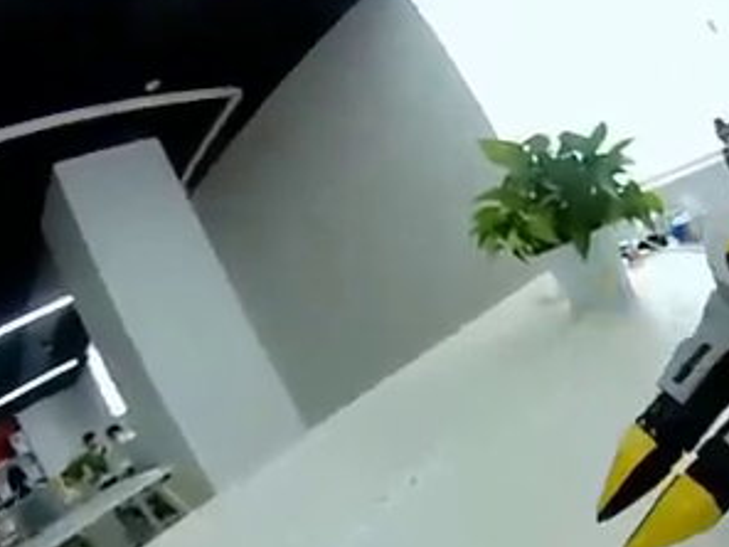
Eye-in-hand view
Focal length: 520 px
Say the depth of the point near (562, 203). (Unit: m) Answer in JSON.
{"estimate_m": 0.9}
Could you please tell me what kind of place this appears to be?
An indoor room, possibly an office.
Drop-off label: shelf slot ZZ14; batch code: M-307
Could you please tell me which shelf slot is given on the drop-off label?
The shelf slot given is ZZ14.
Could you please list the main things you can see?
A leafy plant in a white pot, a white surface, a pillar, a wall, ceiling lights, people in the background and yellow-and-black gripper fingers.
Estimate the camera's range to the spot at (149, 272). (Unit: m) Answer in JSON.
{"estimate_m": 3.2}
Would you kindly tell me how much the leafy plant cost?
Sorry, the photo can't show its price.
